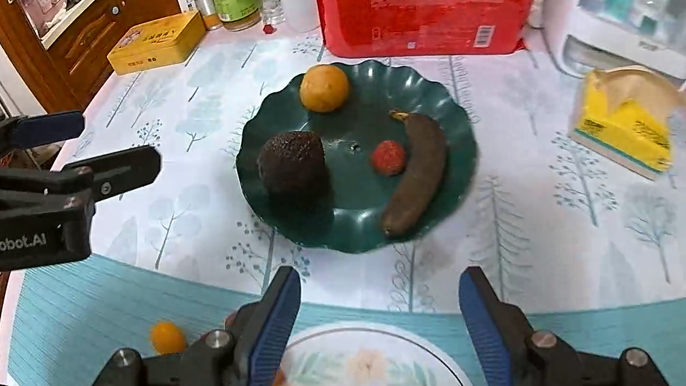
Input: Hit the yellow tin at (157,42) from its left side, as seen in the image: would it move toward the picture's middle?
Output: yes
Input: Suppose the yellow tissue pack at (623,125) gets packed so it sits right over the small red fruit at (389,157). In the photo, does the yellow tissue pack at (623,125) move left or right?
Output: left
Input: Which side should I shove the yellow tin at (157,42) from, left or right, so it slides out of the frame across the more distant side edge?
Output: left
